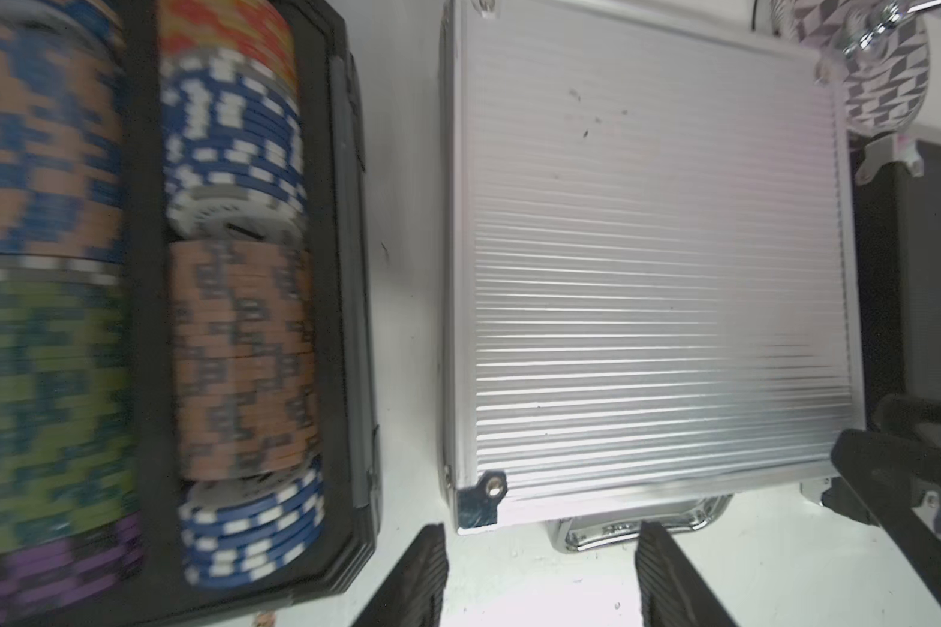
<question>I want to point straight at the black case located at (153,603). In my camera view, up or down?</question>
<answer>down</answer>
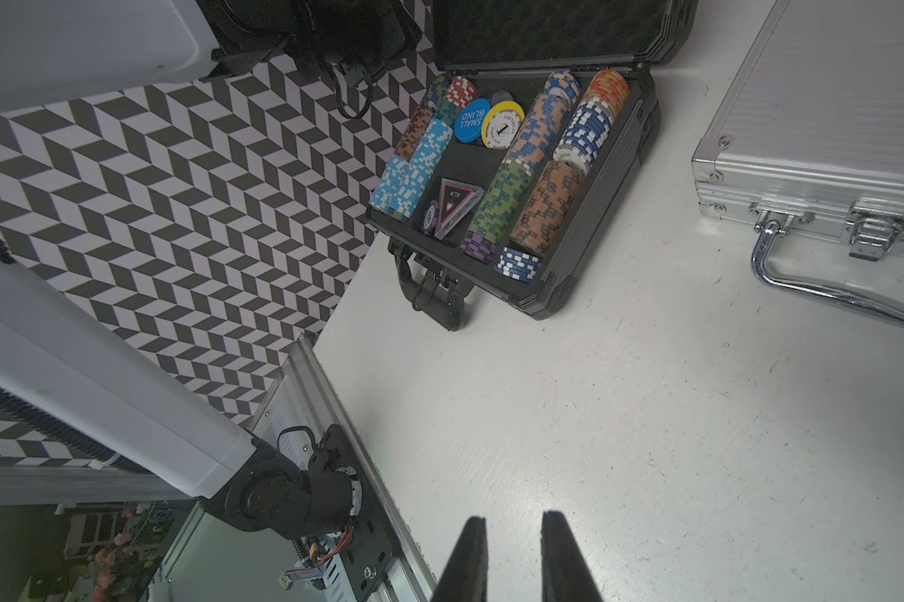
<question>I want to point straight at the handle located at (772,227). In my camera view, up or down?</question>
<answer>up</answer>
